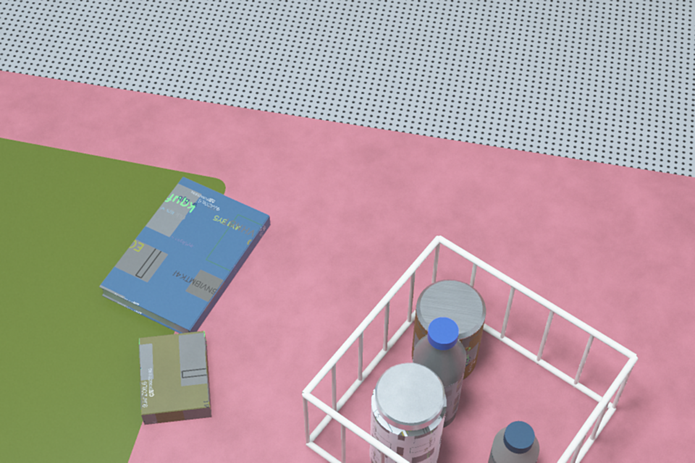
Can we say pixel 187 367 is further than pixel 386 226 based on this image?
No

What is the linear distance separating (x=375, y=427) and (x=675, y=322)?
409 millimetres

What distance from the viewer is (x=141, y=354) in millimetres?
1294

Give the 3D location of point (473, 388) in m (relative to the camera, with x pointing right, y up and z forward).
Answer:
(0.140, -0.174, 1.300)

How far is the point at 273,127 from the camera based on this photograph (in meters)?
1.510

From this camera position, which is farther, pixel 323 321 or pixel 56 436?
pixel 323 321

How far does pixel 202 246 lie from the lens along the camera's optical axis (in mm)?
1381

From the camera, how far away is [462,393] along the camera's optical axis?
1.296 meters

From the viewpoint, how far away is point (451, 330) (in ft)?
3.755

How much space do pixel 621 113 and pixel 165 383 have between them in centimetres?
159.6

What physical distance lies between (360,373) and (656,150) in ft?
4.738

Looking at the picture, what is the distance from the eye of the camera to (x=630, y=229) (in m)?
1.421

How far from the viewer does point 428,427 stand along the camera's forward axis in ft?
3.702

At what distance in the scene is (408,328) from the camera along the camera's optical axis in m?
1.343

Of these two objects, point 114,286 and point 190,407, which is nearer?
point 190,407

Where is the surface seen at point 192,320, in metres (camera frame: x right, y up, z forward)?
(-0.175, -0.101, 1.324)

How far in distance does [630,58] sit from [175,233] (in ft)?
5.229
